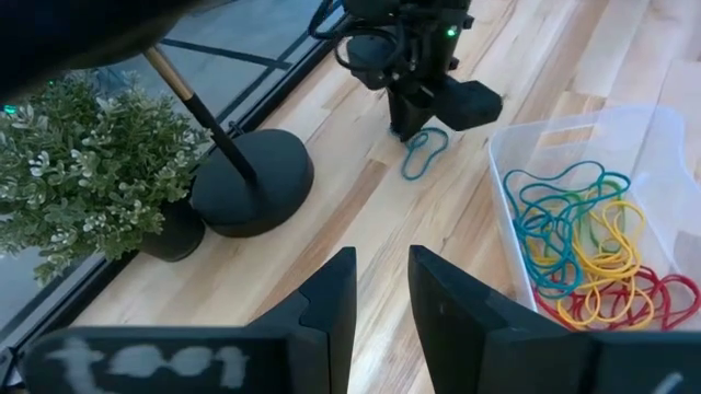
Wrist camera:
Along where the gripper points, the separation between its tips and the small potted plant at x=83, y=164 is 6 inches.
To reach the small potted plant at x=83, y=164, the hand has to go left.
